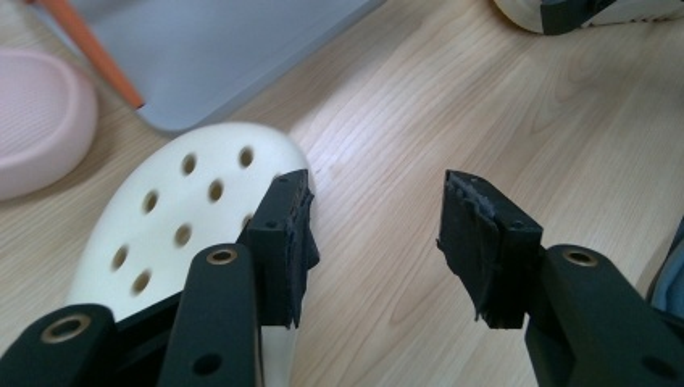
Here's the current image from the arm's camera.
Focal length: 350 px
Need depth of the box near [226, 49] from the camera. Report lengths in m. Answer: 0.243 m.
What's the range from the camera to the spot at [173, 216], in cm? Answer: 14.4 cm.
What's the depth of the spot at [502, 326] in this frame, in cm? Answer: 8.2 cm.
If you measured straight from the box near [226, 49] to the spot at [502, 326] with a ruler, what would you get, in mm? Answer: 240 mm.
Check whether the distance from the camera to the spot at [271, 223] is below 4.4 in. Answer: Yep.
